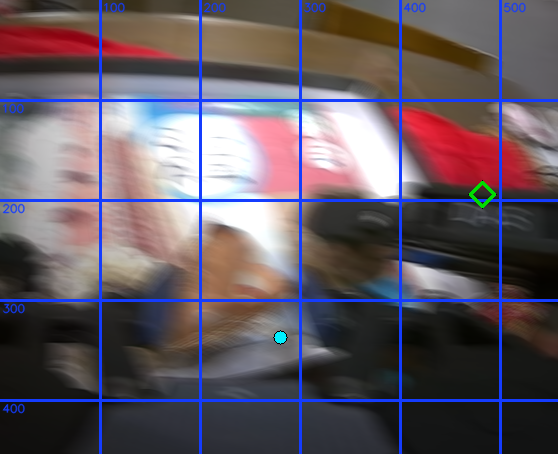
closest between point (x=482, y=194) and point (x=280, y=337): point (x=482, y=194)
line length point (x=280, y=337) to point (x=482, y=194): 0.12 m
